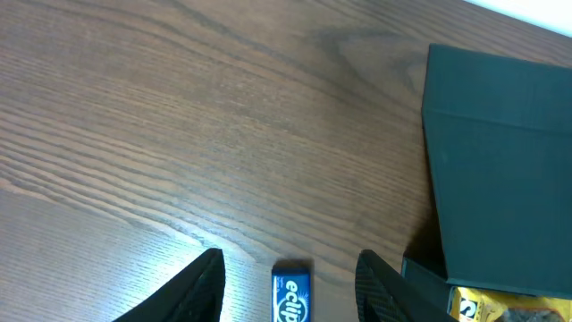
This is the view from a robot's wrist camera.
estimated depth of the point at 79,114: 12.0 inches
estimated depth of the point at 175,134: 12.2 inches
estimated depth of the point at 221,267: 3.8 inches
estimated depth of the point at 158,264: 11.9 inches
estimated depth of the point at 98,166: 12.0 inches
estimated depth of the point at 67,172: 11.9 inches
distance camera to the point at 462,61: 13.1 inches
